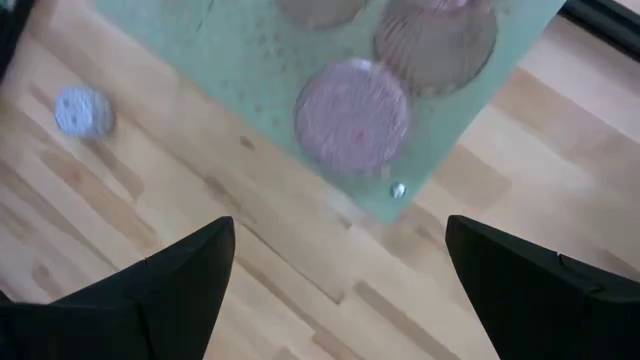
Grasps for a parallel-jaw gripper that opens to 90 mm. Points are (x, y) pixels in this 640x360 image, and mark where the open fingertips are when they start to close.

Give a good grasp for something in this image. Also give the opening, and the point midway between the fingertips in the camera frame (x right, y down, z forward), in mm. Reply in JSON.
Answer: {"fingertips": [[94, 145], [95, 83]], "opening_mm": 80, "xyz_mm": [-292, -85, 420]}

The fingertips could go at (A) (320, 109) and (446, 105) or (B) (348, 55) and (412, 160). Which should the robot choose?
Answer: B

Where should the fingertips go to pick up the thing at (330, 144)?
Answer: [[329, 180], [384, 55]]

